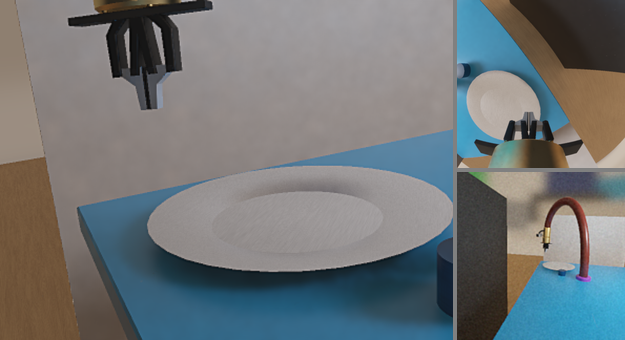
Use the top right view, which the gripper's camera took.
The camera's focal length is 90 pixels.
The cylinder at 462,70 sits 232 millimetres from the gripper's fingertips.
